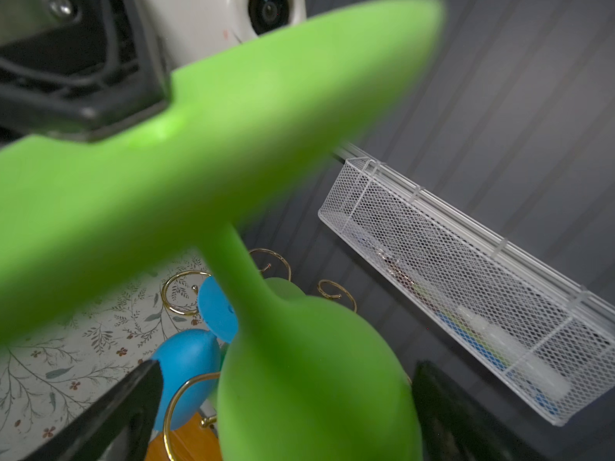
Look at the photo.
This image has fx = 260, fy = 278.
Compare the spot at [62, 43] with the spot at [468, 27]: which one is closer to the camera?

The spot at [62, 43].

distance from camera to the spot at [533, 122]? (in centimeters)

39.1 cm.

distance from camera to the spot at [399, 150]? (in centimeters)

50.7 cm.

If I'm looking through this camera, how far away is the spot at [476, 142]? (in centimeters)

43.3 cm.

